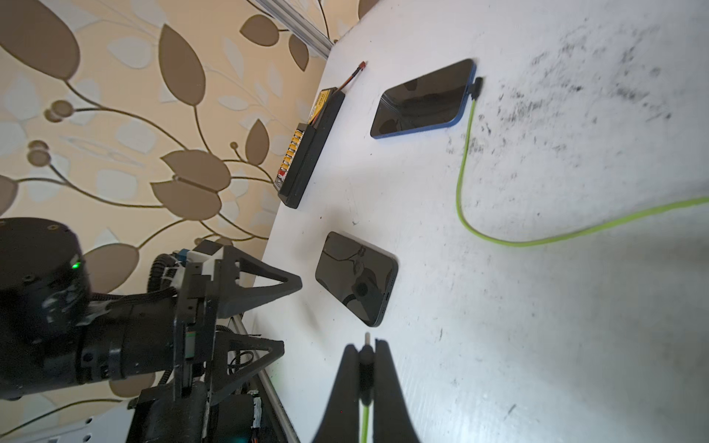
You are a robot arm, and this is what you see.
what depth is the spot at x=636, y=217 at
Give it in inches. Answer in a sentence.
From where the picture was taken, the spot at x=636, y=217 is about 5.5 inches away.
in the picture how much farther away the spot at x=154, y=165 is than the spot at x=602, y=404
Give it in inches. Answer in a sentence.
The spot at x=154, y=165 sits deeper in the scene than the spot at x=602, y=404, by 16.1 inches.
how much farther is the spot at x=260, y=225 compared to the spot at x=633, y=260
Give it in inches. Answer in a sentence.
With the spot at x=633, y=260 set to zero depth, the spot at x=260, y=225 sits at 21.6 inches.
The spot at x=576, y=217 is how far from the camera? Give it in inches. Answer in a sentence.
Relative to the camera, the spot at x=576, y=217 sits at a depth of 6.3 inches.
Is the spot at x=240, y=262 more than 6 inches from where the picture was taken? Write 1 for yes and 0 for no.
1
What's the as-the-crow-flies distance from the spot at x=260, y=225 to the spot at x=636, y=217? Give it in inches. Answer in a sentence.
The 3D distance between the spot at x=260, y=225 and the spot at x=636, y=217 comes to 27.3 inches.
